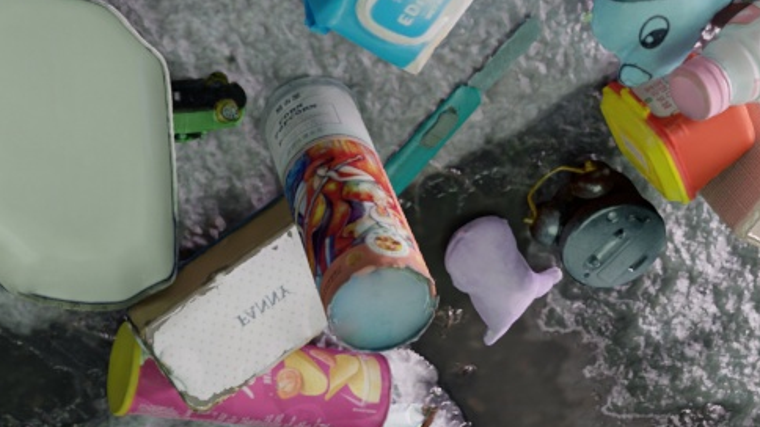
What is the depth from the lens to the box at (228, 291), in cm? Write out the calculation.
Edges: (141, 351), (300, 238)
Real size across the line of sight ≈ 13.8 cm
Size in the image = √((300 - 141)² + (351 - 238)²) = 195 px
Focal length ≈ 1440 px
Depth = focal length × real size / size in the image = 1440 × 13.8 / 195 = 101.9 cm
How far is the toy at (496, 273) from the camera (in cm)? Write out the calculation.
Edges: (453, 233), (526, 309)
Real size across the line of sight ≈ 8.2 cm
Size in the image = √((526 - 453)² + (309 - 233)²) = 105 px
Depth = focal length × real size / size in the image = 1440 × 8.2 / 105 = 112.5 cm
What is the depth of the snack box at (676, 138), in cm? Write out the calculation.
Edges: (606, 124), (754, 124)
Real size across the line of sight ≈ 10.6 cm
Size in the image = 754 - 606 = 148 px
Depth = focal length × real size / size in the image = 1440 × 10.6 / 148 = 103.1 cm
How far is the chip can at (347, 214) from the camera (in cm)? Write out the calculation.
Edges: (304, 76), (395, 347)
Real size across the line of sight ≈ 18.5 cm
Size in the image = √((395 - 304)² + (347 - 76)²) = 286 px
Depth = focal length × real size / size in the image = 1440 × 18.5 / 286 = 93.1 cm
